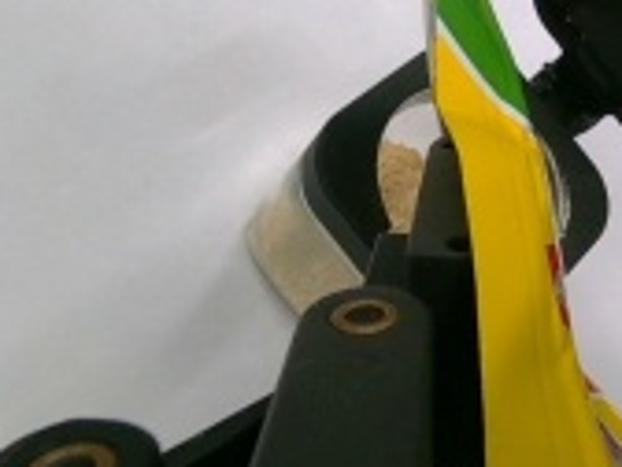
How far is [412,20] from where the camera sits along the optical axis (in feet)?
1.053

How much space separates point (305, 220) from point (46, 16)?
11.8cm

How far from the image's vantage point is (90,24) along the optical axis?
0.930 feet

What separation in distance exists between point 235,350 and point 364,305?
19.5 centimetres

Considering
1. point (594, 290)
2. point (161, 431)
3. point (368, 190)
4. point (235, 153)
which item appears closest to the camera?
point (368, 190)

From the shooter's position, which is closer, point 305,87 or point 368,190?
point 368,190

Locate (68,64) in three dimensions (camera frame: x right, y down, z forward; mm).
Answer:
(-75, -55, 279)

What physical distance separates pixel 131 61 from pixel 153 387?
0.350ft

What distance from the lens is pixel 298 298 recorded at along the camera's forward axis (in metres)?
0.268

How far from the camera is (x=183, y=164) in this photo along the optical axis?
0.921 feet

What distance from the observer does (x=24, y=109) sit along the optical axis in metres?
0.271

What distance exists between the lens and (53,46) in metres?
0.279

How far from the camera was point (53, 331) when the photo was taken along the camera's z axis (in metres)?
0.258

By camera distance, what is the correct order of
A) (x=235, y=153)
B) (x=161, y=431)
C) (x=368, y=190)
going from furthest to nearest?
(x=235, y=153), (x=161, y=431), (x=368, y=190)

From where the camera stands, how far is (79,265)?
0.868 ft

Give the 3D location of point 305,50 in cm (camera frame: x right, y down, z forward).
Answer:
(-0.1, -6.8, 30.3)

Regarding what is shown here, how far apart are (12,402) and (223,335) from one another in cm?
5.9

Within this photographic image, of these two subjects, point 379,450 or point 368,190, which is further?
point 368,190

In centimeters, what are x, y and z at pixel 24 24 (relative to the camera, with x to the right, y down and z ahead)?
(-8.8, -6.7, 27.8)

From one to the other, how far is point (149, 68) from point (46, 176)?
0.049 metres

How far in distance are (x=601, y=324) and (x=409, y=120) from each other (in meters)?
0.146

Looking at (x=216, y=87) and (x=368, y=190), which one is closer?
(x=368, y=190)

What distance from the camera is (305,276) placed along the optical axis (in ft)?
0.843
